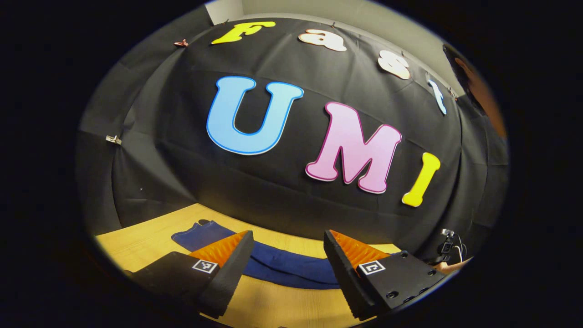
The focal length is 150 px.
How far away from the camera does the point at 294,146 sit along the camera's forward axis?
505 mm

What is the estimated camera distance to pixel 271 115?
483 millimetres

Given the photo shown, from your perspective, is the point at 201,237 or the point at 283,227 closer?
the point at 201,237

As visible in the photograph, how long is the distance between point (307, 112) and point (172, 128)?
620 millimetres

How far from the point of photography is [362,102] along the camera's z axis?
504mm

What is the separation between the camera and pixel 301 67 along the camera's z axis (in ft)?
1.517

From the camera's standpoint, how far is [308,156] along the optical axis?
50.9 centimetres

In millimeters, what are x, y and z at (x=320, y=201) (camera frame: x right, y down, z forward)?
(120, 153, 558)

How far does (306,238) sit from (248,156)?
531mm

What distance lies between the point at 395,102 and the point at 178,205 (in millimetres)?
1276

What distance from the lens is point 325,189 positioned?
1.774ft

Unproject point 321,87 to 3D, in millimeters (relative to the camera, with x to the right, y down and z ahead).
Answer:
(122, -357, 487)

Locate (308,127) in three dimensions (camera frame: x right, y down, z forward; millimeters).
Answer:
(61, -159, 496)

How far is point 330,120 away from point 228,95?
40.7 centimetres

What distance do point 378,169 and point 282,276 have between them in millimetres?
575

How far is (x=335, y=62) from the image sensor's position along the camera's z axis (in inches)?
18.35

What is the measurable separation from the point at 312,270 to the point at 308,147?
0.539 metres

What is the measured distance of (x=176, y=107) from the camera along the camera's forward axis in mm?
472

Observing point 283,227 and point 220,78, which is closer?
point 220,78

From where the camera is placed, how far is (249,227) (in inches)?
25.54
